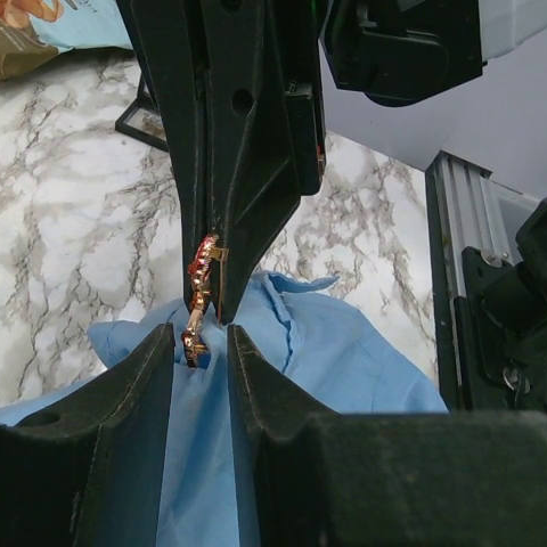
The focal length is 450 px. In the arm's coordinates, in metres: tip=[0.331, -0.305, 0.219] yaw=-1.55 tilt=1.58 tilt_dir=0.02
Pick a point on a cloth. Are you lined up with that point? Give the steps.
Cloth: pixel (315, 358)
Where the gripper would land, going straight down: (133, 494)
Error right in the picture ≈ 0.139 m
Error up in the picture ≈ 0.113 m
Picture right, in the arm's axes = (cos(yaw), sin(yaw)) = (cos(-1.55), sin(-1.55)) = (0.021, -1.000)
Picture up, in the arm's axes = (-sin(yaw), cos(yaw)) = (1.000, 0.021)
Move = error right × picture right + error up × picture up = 0.139 × (0.021, -1.000) + 0.113 × (1.000, 0.021) = (0.116, -0.137) m
Goal = tip + move = (0.331, -0.305) + (0.116, -0.137) = (0.447, -0.442) m
Distance to move = √(0.116² + (-0.137)²) = 0.180 m
Lined up (within 0.02 m)? 0.180 ≥ 0.02, so no
